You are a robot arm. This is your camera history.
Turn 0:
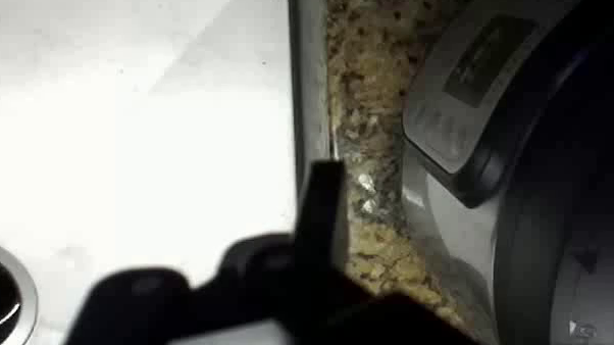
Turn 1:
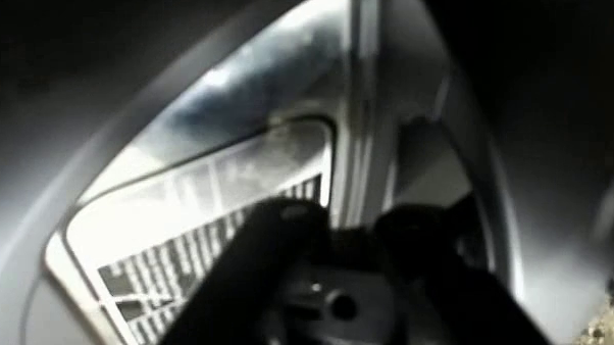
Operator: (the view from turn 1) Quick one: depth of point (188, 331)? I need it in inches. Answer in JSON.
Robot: {"result_in": 4.1}
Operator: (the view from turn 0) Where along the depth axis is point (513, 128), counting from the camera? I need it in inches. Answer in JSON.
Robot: {"result_in": 10.9}
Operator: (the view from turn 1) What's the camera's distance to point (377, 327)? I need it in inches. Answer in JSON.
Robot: {"result_in": 4.8}
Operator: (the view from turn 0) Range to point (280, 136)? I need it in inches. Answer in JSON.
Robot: {"result_in": 23.9}
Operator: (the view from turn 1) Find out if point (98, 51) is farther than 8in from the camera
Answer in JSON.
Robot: {"result": false}
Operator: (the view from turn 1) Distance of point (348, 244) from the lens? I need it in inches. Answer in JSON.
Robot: {"result_in": 4.9}
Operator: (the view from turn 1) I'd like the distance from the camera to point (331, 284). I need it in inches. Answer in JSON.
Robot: {"result_in": 4.5}
